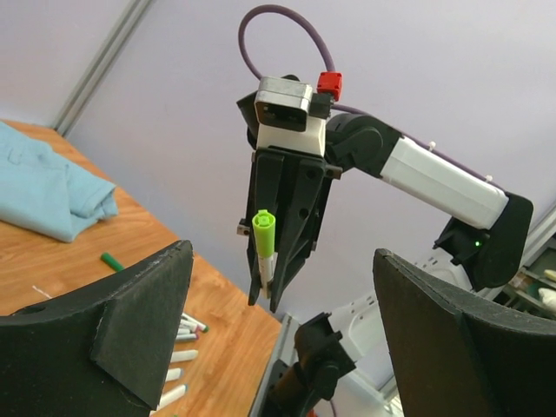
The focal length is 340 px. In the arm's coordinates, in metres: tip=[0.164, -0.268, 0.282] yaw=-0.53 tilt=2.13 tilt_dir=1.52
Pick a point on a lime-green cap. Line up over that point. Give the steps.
Lime-green cap: pixel (263, 221)
Where the gripper would land: below the picture
Offset right in the picture ~ -0.014 m
Offset up in the picture ~ 0.035 m
Picture right, in the arm's axes = (cos(yaw), sin(yaw)) = (cos(-0.53), sin(-0.53)) = (0.863, -0.506)
Picture up, in the arm's axes = (-sin(yaw), cos(yaw)) = (0.506, 0.863)
Move = offset right * picture right + offset up * picture up = -0.014 * (0.863, -0.506) + 0.035 * (0.506, 0.863) = (0.006, 0.037) m
Goal = tip + move = (0.164, -0.268) + (0.006, 0.037) = (0.170, -0.231) m
Length of the move = sqrt(0.006**2 + 0.037**2) = 0.037 m
Lined up already (within 0.02 m)? 0.037 >= 0.02, so no
